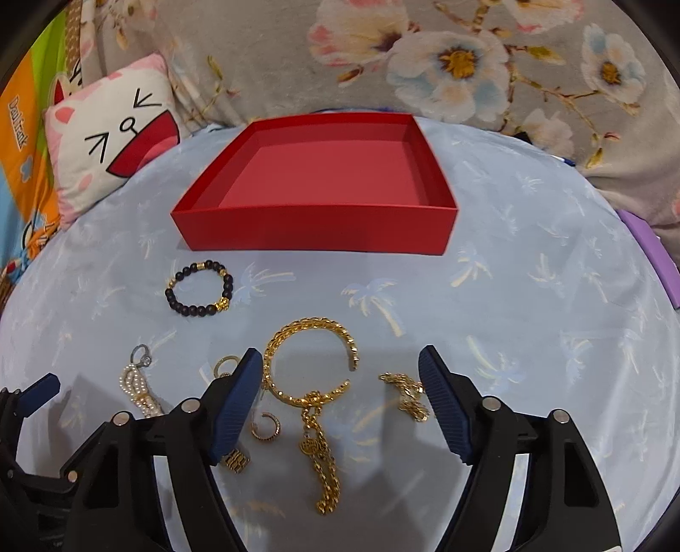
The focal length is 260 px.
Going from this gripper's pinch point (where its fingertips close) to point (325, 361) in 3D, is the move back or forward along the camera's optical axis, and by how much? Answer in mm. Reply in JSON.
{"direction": "forward", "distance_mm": 28}

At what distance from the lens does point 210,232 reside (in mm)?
208

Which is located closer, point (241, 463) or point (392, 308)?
point (241, 463)

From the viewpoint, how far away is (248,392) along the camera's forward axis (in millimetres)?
92

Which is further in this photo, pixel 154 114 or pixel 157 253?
pixel 154 114

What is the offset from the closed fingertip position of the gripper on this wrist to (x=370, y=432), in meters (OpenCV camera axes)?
(0.015, 0.044, -0.002)

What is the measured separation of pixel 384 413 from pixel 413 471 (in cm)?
3.9

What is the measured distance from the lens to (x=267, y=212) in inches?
7.43

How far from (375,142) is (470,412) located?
14.89 inches

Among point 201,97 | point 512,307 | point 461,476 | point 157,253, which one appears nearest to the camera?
point 461,476

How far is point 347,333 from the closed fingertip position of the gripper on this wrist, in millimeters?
39

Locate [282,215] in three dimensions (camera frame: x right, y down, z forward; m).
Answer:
(-0.044, -0.053, 0.190)

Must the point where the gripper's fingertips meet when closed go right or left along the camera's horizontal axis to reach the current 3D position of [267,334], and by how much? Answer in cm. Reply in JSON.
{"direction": "left", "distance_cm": 5.1}

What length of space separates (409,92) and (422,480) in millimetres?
537

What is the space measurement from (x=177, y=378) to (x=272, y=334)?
3.01 inches

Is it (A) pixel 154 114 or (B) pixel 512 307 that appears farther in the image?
(A) pixel 154 114

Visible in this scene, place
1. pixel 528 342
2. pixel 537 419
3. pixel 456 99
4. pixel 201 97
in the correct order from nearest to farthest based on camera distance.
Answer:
pixel 537 419 → pixel 528 342 → pixel 456 99 → pixel 201 97

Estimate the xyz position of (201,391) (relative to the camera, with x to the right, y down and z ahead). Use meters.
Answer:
(-0.090, 0.068, 0.142)

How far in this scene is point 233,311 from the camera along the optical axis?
0.182m

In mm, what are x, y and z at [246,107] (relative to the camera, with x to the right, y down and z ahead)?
(-209, -393, 454)

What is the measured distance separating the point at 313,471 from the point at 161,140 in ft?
2.041

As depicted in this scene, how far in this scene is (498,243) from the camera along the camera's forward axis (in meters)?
0.222

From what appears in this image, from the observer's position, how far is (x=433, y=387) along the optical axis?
0.309ft

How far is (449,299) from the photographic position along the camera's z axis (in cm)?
18.4

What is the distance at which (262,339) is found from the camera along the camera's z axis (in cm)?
16.7

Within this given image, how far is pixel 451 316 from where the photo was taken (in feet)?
0.573

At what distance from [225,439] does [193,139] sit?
0.581m
